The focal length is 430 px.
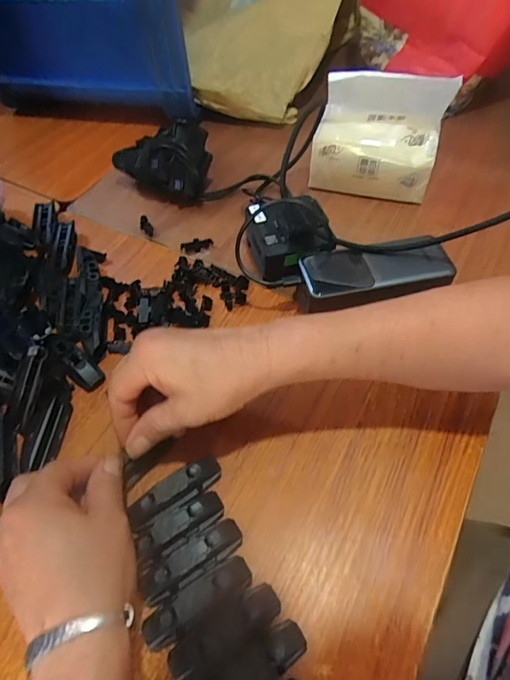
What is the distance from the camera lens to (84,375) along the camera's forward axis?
1.211ft

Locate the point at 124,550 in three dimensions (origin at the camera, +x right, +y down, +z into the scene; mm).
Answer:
(-73, 118, 243)

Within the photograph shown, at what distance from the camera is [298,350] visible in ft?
0.900

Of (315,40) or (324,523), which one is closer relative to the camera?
(324,523)

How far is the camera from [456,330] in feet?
0.882

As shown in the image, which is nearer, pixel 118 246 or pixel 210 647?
pixel 210 647

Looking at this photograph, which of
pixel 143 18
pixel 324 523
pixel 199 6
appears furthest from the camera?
pixel 199 6

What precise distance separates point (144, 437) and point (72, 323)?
0.161m

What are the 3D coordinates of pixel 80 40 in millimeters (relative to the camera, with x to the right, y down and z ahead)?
(-220, -379, 548)

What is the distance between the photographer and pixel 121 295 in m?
0.432

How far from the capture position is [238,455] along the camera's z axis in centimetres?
33.8

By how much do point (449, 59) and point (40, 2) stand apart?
0.509 metres

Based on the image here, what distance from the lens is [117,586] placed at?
226 millimetres

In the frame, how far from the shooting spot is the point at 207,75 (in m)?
0.581

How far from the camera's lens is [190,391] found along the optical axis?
0.275 m

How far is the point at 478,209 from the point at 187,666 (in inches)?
19.92

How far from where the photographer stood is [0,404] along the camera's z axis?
14.36 inches

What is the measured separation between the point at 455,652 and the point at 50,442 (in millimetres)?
365

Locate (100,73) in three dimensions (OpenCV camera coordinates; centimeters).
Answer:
(-20.7, -35.8, 58.1)

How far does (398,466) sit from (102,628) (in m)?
0.220

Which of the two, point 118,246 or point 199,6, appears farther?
point 199,6

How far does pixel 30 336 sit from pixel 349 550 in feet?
0.991

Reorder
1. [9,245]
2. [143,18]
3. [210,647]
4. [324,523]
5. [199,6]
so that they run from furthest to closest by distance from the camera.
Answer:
[199,6] > [143,18] > [9,245] > [324,523] > [210,647]
